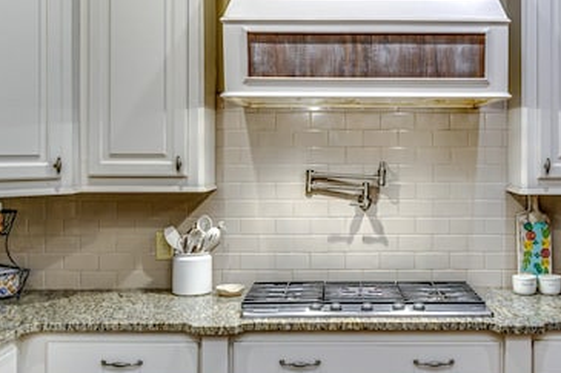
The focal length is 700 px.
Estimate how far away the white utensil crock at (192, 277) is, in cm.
267.4
